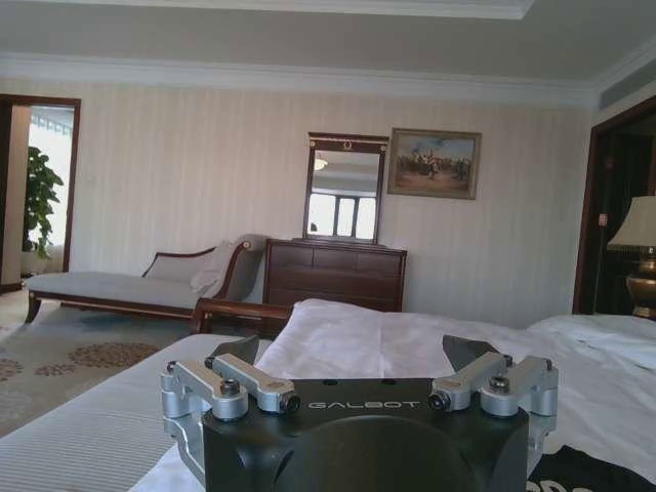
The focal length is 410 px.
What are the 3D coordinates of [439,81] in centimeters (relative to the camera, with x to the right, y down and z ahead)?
(98.3, -152.6, 360.8)

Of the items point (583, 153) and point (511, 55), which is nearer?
point (511, 55)

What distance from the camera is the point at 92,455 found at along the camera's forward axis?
31.20 inches

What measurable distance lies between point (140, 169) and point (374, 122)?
2233 mm

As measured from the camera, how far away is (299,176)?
3.716 m

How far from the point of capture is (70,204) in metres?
3.829

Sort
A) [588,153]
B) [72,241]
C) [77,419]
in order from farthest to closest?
[72,241]
[588,153]
[77,419]

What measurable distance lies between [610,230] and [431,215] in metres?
1.458

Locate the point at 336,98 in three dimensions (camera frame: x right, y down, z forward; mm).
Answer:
(65, -1394, 3682)

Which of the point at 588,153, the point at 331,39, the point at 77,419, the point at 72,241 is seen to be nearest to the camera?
the point at 77,419

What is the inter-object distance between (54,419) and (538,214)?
3.699m

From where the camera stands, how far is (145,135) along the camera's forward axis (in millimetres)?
3799

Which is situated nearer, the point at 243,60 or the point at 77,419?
the point at 77,419

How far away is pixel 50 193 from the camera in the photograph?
4.282 m

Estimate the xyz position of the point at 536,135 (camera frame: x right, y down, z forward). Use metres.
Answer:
(1.834, -1.026, 3.557)

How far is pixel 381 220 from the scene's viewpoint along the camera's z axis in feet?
12.054

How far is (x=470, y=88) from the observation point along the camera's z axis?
3591 millimetres

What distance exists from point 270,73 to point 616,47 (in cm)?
275.5

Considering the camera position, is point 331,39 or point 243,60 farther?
point 243,60

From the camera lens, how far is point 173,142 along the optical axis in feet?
12.412

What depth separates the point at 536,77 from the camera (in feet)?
11.348

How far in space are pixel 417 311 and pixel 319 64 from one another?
2.366m

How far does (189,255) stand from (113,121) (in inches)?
58.58
